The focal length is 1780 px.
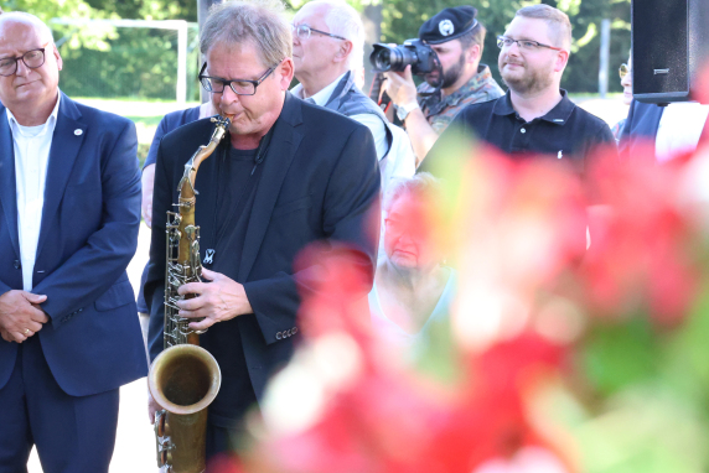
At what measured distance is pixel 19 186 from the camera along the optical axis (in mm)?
6210

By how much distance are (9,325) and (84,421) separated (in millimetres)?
519

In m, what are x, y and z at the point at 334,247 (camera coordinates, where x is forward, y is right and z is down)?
(4.96, -0.06, 0.03)

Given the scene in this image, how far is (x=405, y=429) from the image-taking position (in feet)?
2.81

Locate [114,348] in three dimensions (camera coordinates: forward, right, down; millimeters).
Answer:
(6264, -843, 394)

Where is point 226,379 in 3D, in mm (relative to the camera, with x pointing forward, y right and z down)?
(5080, -366, 408)

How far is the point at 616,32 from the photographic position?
58.9 metres

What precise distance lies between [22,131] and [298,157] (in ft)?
5.20

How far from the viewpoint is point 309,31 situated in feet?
25.3

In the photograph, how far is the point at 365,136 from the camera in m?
5.24

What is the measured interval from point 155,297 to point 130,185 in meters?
1.03

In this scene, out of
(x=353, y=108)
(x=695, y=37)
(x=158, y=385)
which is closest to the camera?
(x=158, y=385)

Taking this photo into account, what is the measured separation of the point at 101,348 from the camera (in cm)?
620

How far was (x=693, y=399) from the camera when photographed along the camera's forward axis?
836 millimetres

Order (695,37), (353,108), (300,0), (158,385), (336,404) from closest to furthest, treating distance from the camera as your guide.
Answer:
(336,404)
(158,385)
(695,37)
(353,108)
(300,0)

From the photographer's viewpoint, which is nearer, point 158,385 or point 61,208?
point 158,385

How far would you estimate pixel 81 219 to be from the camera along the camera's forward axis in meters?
6.23

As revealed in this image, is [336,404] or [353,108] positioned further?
[353,108]

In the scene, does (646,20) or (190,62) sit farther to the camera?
(190,62)

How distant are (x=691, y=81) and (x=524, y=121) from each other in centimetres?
197

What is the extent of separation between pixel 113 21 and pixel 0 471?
24024 mm

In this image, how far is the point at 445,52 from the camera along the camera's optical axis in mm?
9327

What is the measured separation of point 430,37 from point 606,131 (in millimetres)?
2219
